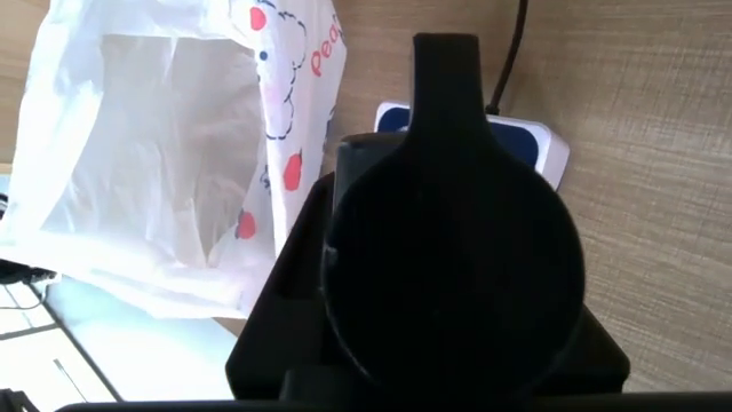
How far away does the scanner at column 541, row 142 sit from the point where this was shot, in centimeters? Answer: Close to 16.4 cm.
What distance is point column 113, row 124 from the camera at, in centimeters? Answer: Roughly 33.7 cm.
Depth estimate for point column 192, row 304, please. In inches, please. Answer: 11.1 in, roughly.
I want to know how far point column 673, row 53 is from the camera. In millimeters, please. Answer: About 191 mm.
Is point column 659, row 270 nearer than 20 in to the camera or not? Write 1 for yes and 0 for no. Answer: 1
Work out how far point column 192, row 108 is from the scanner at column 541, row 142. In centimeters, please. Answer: Best guess: 34.3 cm.
